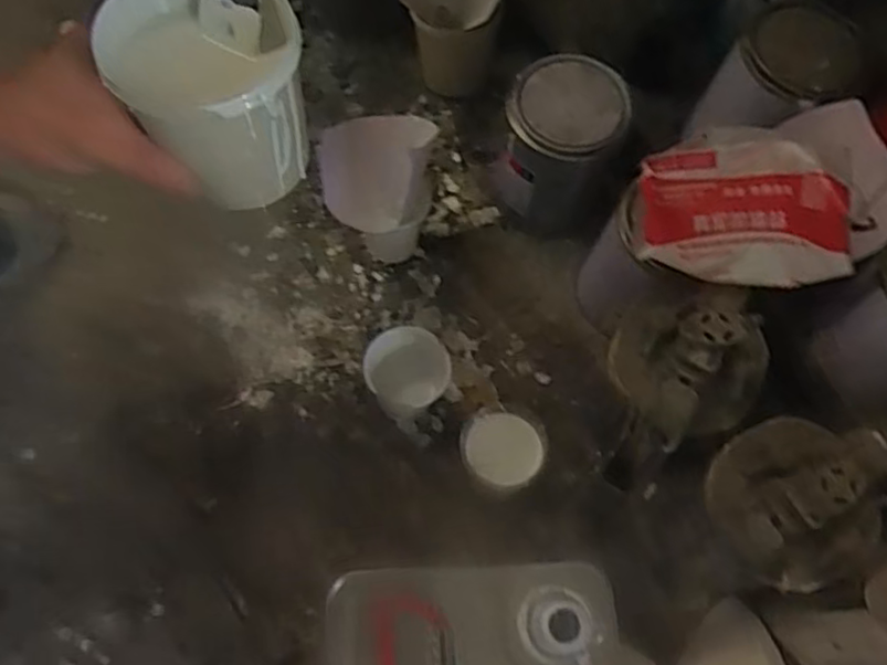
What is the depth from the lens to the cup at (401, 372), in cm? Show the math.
Opposite edges: (407, 326), (407, 419)
True size across the line of sight: about 8.1 cm
Apparent size = 419 - 326 = 93 px
Focal length: about 730 px
Distance from the camera = focal length * true size / apparent size = 730 * 8.1 / 93 = 63.6 cm
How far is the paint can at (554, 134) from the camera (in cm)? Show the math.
Opposite edges: (560, 54), (560, 235)
True size across the line of sight: about 16.8 cm
Apparent size = 235 - 54 = 181 px
Distance from the camera = focal length * true size / apparent size = 730 * 16.8 / 181 = 67.8 cm
